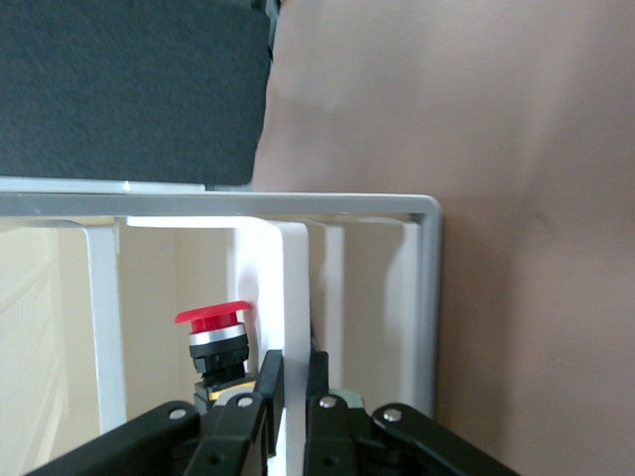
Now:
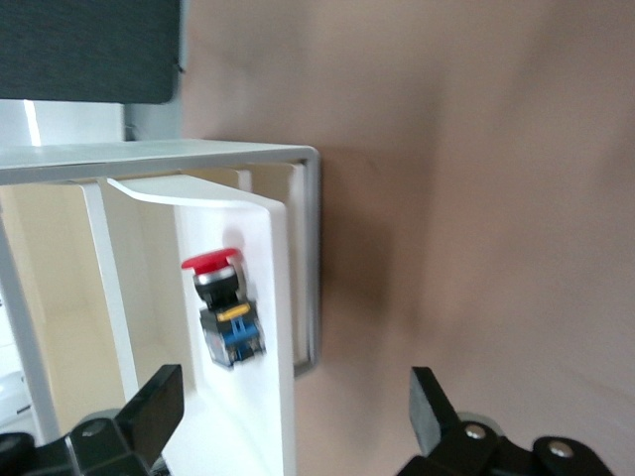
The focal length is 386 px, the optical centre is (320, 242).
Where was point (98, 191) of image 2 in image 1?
[111, 241]
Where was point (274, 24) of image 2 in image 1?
[374, 53]
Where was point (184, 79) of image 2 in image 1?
[260, 142]
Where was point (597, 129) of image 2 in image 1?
out of view
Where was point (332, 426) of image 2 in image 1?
out of view
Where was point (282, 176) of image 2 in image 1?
[386, 239]
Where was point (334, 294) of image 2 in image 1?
[460, 425]
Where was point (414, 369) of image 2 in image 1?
on the gripper
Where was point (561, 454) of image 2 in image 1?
on the gripper
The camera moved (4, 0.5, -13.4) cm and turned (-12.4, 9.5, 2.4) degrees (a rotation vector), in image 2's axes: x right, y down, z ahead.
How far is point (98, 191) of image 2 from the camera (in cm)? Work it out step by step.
In image 1: (111, 241)
Lens distortion: small
Without the rotation = (111, 241) rotated by (12.4, -9.5, -2.4) degrees = (11, 162)
Disparity in x = 11 - 98 = -87 px
Pixels from centre = 11 - 320 = -309 px
Depth = (focal length × move right - pixels from centre × move ahead) / disparity = (386 × 4 - (-309) × (-13.4)) / (-87) = (1544 - 4140.6) / (-87) = -2596.6 / (-87) = 29.8 cm
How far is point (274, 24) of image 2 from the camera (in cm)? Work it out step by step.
In image 1: (374, 53)
Lens distortion: small
Without the rotation = (374, 53) rotated by (12.4, -9.5, -2.4) degrees = (302, -64)
Disparity in y = -64 - 24 = -88 px
Pixels from centre = -64 - 242 = -306 px
Depth = (focal length × move down - pixels from centre × move ahead) / disparity = (386 × 0.5 - (-306) × (-13.4)) / (-88) = (193 - 4100.4) / (-88) = -3907.4 / (-88) = 44.4 cm
